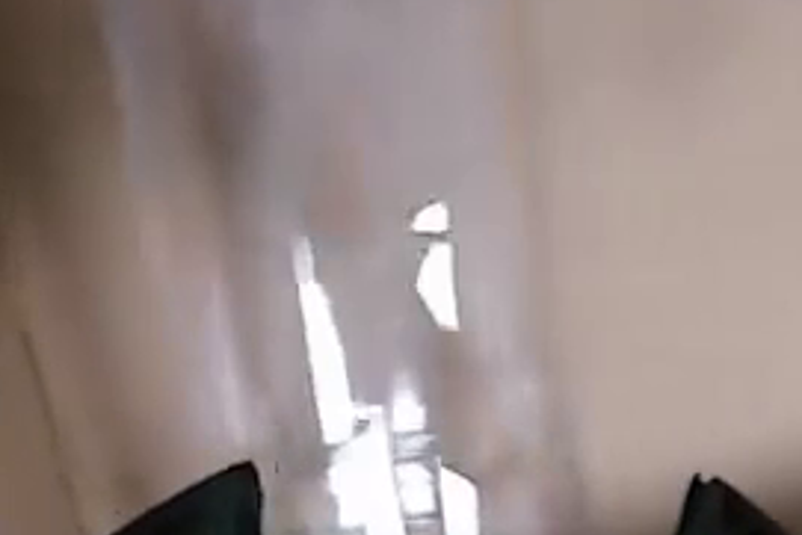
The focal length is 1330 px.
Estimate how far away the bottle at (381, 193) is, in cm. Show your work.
Physical size ~ 4.6 cm
Edges: (152, 225), (518, 174)
Apparent size = sqrt((518 - 152)**2 + (225 - 174)**2) = 370 px
Depth = focal length * physical size / apparent size = 1330 * 4.6 / 370 = 16.5 cm
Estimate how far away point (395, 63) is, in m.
0.161
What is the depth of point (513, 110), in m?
0.166
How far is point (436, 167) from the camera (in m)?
0.166
